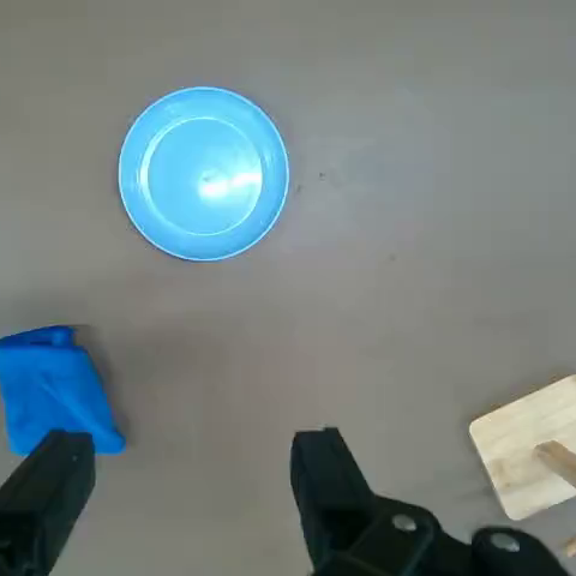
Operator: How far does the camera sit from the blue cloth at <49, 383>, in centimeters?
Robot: about 56.5 centimeters
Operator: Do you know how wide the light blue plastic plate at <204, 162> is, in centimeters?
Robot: about 19.8 centimeters
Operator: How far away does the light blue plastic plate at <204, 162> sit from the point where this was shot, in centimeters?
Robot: about 55.4 centimeters
